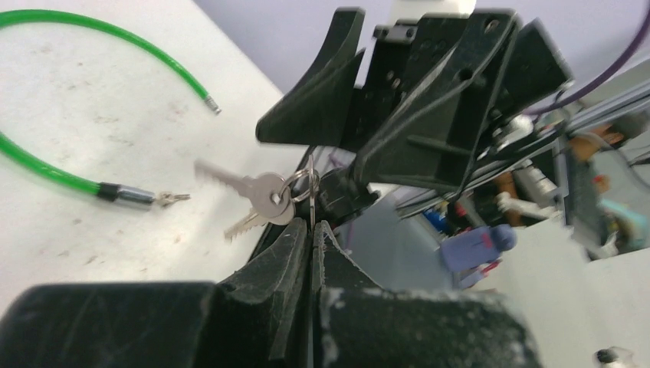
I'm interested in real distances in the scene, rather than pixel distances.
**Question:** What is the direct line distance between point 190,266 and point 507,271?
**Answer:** approx 2.79 m

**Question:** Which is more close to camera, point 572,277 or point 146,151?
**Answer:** Point 146,151 is closest.

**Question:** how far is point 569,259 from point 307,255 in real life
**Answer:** Close to 2.89 m.

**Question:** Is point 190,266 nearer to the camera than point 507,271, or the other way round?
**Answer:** Point 190,266 sits closer.

